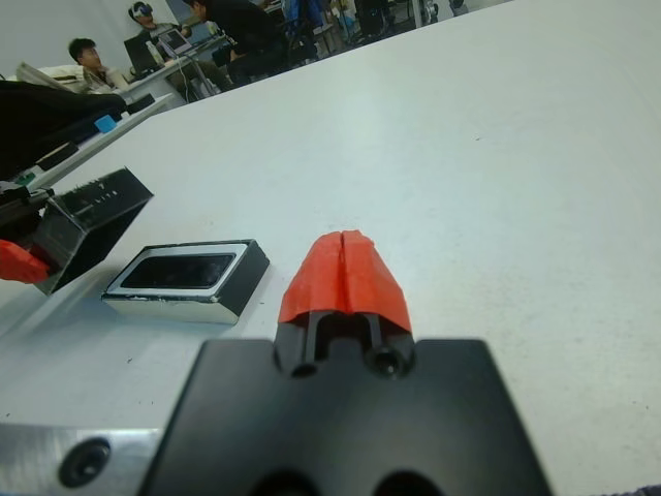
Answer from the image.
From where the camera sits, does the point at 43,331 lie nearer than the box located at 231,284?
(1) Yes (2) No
2
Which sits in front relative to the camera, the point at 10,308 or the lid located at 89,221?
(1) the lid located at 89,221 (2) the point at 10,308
1
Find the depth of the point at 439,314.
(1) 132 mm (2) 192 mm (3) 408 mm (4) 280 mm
1
